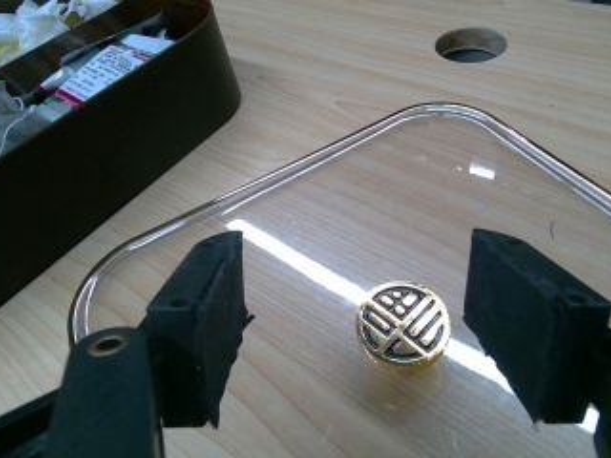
Can you see whether the box at pixel (x=107, y=123) or the gold knob at pixel (x=403, y=321) is farther from the camera? Tell me briefly.
Answer:
The farther one is the box.
I need the width of the gold knob at pixel (x=403, y=321). (in centimeters) Tell me briefly.
Answer:
roughly 3.3 centimeters
